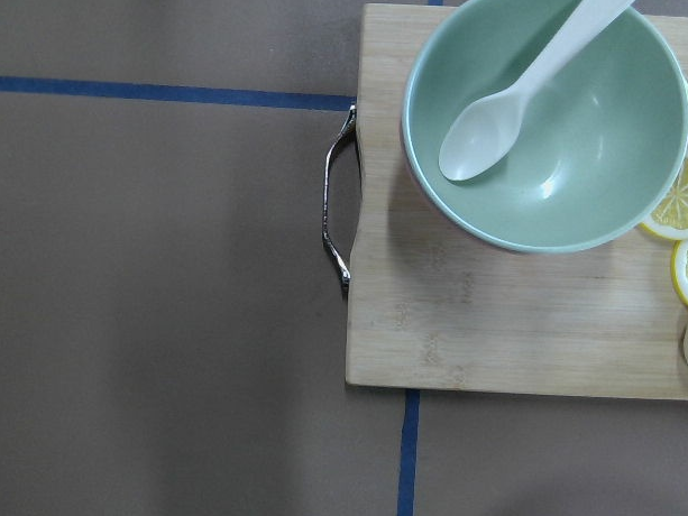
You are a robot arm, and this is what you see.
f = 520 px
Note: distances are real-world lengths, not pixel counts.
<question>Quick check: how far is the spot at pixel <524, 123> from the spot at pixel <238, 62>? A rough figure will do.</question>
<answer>approximately 18cm</answer>
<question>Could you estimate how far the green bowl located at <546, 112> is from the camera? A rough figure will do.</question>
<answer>approximately 30cm</answer>
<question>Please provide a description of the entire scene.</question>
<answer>A light wooden board with a metal handle on its left side rests on a grey-brown surface marked with strips of blue tape. A pale green bowl holding a white spoon sits on the board. Items resembling lemon slices are partly visible at the right edge of the photo.</answer>
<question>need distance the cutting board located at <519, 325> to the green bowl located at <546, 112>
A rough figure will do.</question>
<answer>approximately 13cm</answer>
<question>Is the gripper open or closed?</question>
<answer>This cannot be determined, as no gripper is visible in the photo.</answer>
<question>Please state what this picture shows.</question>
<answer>The picture shows a pale green bowl containing a white spoon, set on a light wooden board with yellow-rimmed lemon slices near its right side.</answer>
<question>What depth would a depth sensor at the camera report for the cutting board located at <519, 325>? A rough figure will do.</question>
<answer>approximately 32cm</answer>
